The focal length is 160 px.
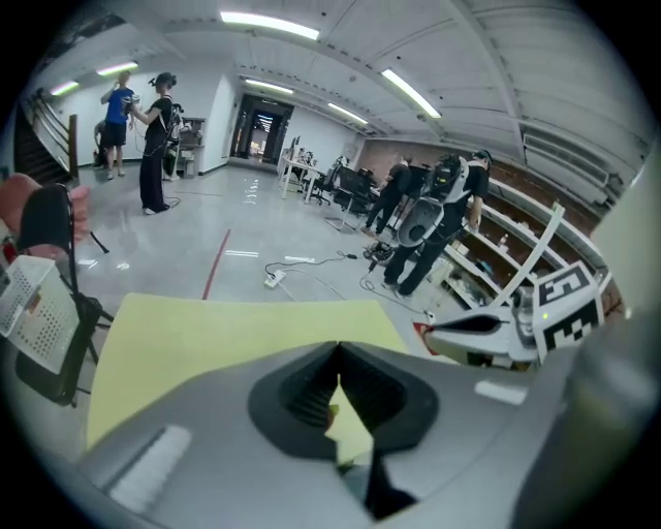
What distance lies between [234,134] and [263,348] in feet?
21.663

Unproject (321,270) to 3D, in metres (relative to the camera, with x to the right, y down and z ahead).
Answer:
(-0.135, 0.054, 1.490)

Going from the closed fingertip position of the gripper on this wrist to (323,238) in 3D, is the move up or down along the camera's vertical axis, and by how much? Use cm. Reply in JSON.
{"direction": "up", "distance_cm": 41.1}

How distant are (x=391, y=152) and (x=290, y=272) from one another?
5.059m

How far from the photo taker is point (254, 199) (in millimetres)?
2356

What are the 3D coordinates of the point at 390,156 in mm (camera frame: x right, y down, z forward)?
(1728, -3396, 4163)

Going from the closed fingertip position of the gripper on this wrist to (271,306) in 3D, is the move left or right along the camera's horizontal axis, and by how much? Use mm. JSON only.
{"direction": "left", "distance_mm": 224}

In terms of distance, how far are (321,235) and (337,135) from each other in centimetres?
446.4

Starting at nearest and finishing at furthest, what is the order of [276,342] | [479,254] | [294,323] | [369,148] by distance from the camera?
[276,342]
[294,323]
[479,254]
[369,148]

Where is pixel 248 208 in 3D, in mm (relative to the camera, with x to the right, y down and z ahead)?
(-1275, -825, 2029)

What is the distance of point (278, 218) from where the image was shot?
2.080 m

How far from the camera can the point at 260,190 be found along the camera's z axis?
9.393 feet

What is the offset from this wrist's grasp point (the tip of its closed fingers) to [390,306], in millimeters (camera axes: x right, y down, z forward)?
(517, 346, 1303)

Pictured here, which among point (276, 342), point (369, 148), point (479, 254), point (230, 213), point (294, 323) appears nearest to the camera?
point (276, 342)

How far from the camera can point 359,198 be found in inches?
107.00

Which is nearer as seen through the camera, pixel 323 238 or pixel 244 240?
pixel 244 240

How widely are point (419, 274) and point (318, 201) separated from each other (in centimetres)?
293.2

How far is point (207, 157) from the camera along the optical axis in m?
2.571

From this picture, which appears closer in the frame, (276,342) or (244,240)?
(276,342)

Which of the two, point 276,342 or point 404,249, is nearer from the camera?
point 276,342

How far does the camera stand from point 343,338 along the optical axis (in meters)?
0.492

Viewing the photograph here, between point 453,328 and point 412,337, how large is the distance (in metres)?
1.253

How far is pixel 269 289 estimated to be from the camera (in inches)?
42.11

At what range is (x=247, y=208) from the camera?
6.612 feet

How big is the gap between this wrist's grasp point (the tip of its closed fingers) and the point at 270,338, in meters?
0.388

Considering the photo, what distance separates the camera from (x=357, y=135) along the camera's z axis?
4.445 m

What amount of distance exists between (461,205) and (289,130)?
17.688 feet
